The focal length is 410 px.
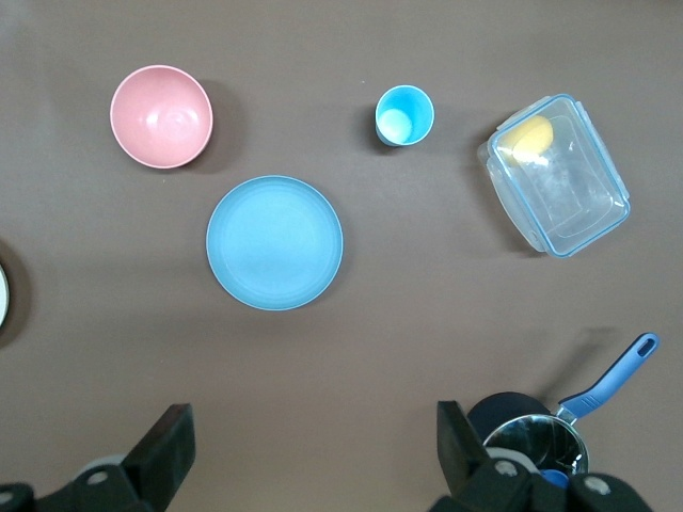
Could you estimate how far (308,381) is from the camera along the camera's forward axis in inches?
25.88

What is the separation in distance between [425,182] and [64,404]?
0.663m

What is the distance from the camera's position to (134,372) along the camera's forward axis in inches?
25.38

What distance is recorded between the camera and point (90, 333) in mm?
634

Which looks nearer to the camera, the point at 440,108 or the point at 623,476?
the point at 440,108

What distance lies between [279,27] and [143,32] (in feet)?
0.636

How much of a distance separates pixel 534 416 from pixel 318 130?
52.5cm

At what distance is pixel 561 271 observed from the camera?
0.652 m

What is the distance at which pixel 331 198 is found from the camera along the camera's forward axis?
0.626 m

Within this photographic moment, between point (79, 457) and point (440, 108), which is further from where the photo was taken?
point (79, 457)

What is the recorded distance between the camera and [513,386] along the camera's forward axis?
672 millimetres

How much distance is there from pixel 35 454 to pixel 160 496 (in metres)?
0.729

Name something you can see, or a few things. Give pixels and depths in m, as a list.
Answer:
- blue plate (274, 241): 0.628 m

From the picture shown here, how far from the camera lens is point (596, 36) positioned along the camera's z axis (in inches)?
24.04

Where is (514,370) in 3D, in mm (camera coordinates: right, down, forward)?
(278, 184, 669)

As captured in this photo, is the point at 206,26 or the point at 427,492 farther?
the point at 427,492

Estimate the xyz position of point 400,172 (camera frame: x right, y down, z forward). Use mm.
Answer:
(85, -129, 625)

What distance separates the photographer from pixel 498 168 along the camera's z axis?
1.841ft
